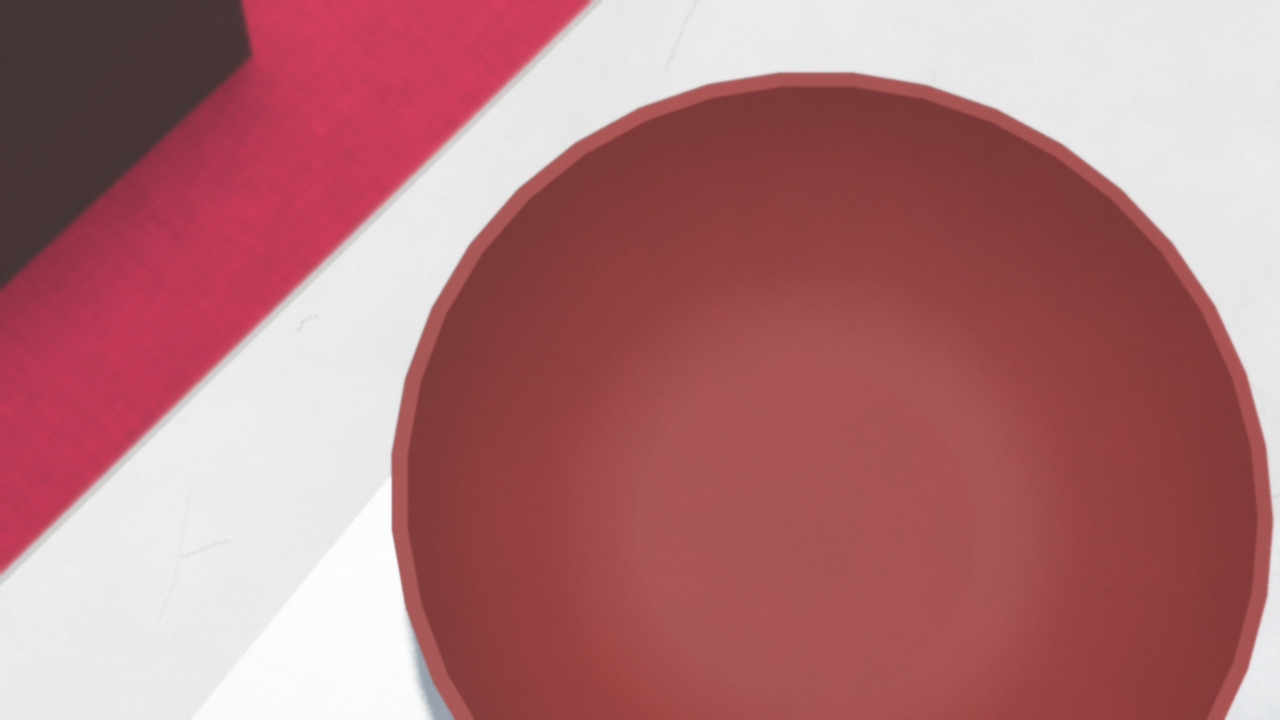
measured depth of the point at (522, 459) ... 47.2 centimetres.
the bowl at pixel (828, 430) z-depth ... 48.9 centimetres.
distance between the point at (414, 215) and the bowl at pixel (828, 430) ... 9.6 centimetres.
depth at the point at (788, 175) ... 48.1 centimetres.
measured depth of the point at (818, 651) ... 47.7 centimetres.
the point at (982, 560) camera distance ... 48.5 centimetres.
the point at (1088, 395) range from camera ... 48.2 centimetres.
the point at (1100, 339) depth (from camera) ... 47.8 centimetres.
